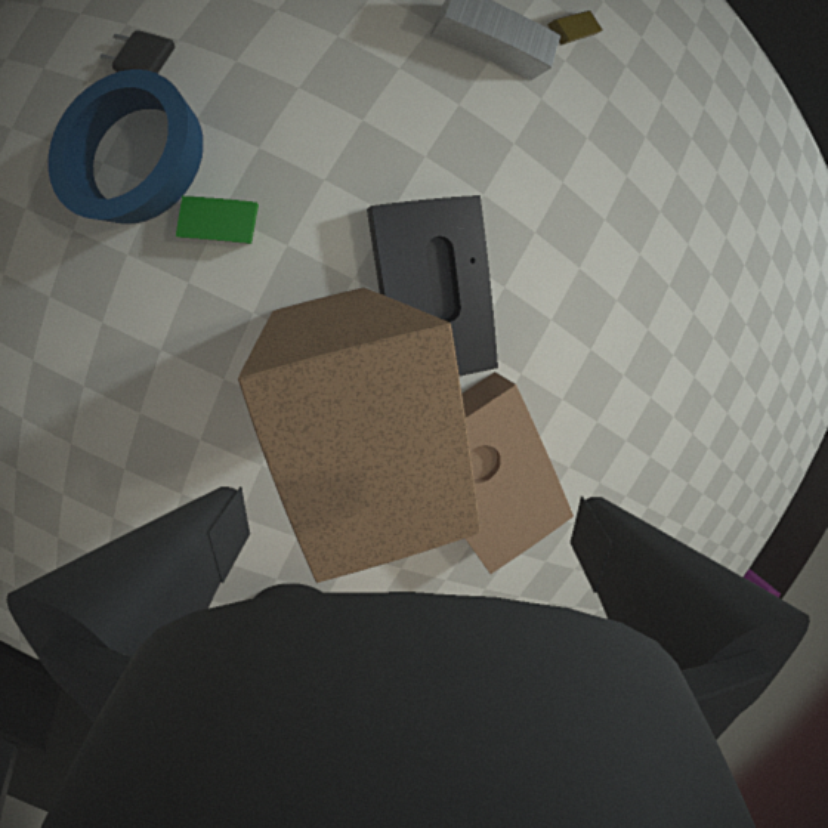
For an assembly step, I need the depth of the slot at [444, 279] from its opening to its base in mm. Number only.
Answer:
14
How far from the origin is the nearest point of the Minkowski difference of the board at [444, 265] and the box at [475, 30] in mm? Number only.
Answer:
124
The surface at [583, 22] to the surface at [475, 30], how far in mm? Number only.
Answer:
128
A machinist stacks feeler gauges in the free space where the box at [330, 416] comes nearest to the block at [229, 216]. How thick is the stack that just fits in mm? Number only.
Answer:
51
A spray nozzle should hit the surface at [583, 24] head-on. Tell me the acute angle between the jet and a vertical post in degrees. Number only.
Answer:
0
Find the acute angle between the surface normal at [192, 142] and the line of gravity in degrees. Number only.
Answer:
89
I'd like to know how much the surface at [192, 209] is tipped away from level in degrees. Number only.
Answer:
0
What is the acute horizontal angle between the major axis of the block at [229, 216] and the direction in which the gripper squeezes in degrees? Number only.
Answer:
10
